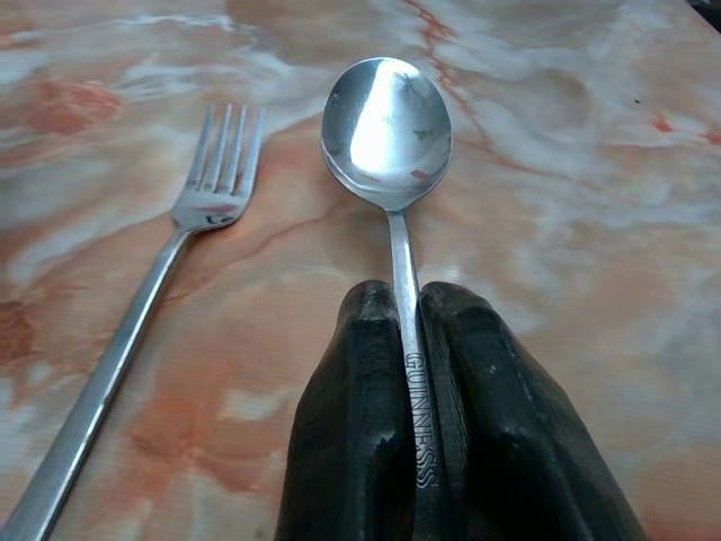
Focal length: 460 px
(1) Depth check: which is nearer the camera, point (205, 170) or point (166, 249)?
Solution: Point (166, 249)
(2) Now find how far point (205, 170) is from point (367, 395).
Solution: Around 12.9 cm
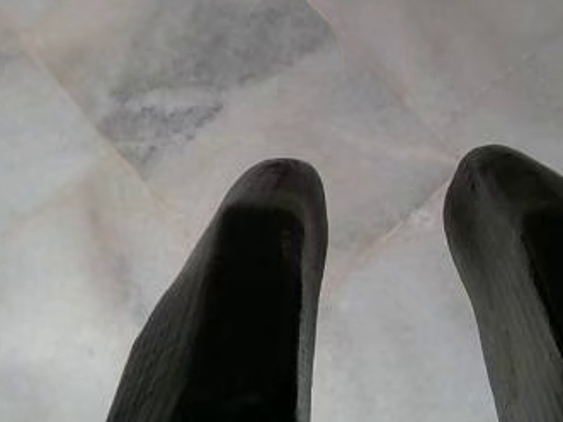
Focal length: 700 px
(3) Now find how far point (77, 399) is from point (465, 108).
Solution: Around 49.4 cm
